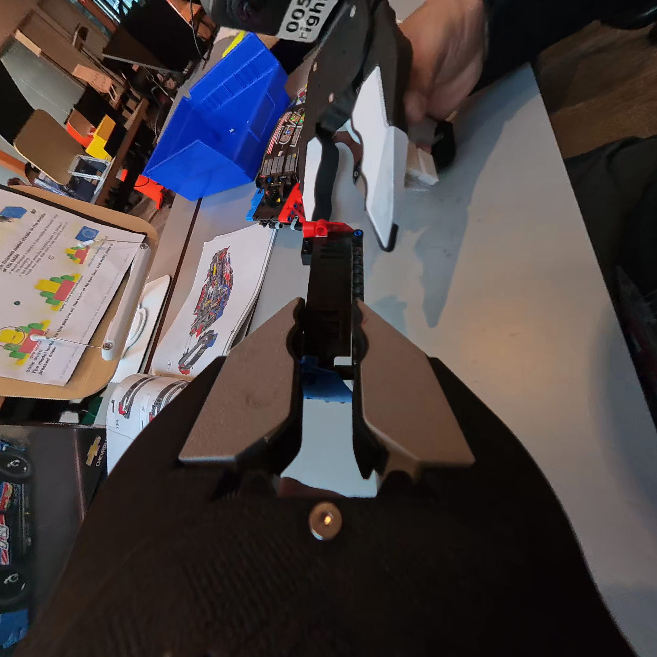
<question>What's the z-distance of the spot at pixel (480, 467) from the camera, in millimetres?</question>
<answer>The camera is 62 millimetres from the spot at pixel (480, 467).</answer>
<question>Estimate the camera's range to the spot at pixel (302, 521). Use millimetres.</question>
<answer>Depth: 50 millimetres.</answer>
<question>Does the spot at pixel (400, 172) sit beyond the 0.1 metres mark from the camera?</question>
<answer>yep</answer>
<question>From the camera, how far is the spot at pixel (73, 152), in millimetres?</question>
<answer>Roughly 1584 millimetres.</answer>
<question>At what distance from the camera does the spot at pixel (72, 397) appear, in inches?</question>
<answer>Somewhere near 15.3 inches.</answer>
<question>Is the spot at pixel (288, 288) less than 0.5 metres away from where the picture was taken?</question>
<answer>yep</answer>
